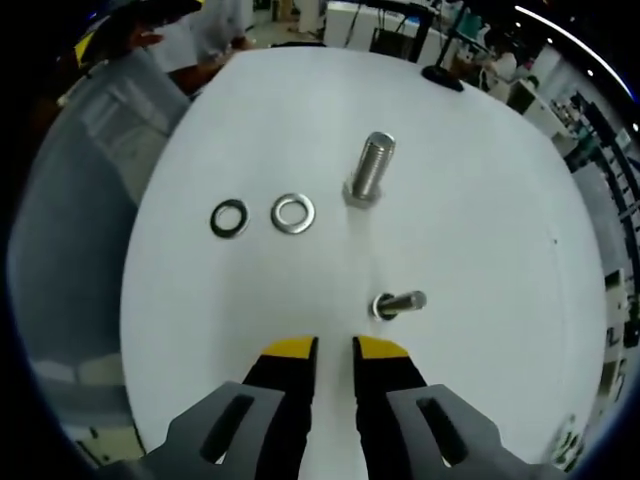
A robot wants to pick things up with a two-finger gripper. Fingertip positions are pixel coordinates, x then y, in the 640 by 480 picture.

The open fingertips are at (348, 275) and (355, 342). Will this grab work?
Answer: No

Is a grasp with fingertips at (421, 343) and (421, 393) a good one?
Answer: No

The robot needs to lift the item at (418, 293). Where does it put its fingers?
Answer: [[393, 281], [401, 328]]

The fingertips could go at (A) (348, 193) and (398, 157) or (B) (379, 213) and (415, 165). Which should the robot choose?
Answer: A

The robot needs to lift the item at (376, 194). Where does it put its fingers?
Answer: [[354, 141], [391, 204]]

